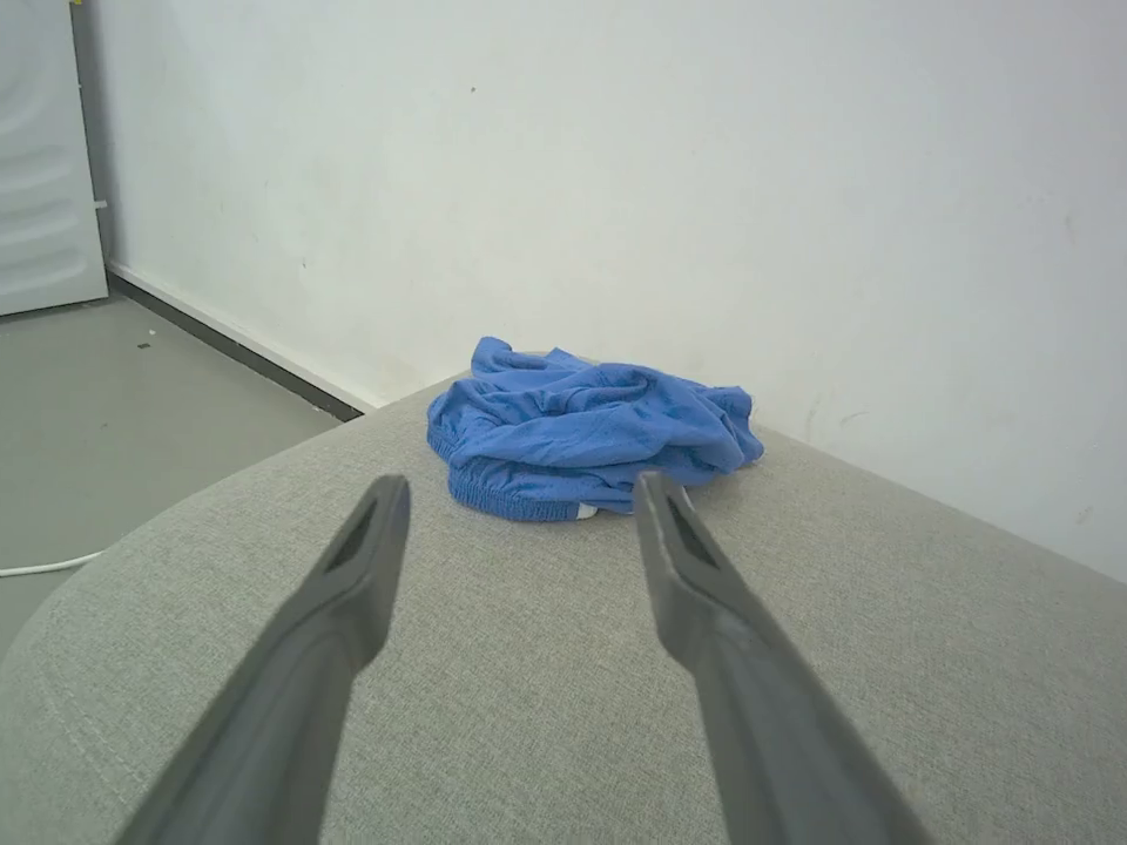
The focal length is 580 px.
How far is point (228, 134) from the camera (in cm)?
101.9
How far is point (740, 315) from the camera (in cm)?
65.2
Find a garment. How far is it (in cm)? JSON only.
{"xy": [593, 428], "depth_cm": 32.6}
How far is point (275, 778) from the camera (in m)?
0.056
